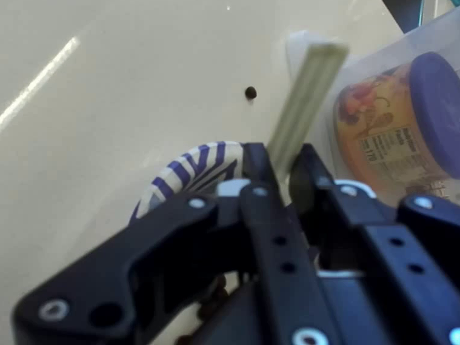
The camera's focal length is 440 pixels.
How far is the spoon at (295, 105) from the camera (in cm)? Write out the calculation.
Actual span ≈ 1.1 cm
Endpoints: (285, 100), (315, 115)
Apparent span = √((315 - 285)² + (115 - 100)²) = 34 px
Distance = focal length × actual span / apparent span = 440 × 1.1 / 34 = 14.2 cm
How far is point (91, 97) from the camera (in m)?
0.209
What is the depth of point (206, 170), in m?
0.188
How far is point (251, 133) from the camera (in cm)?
28.0
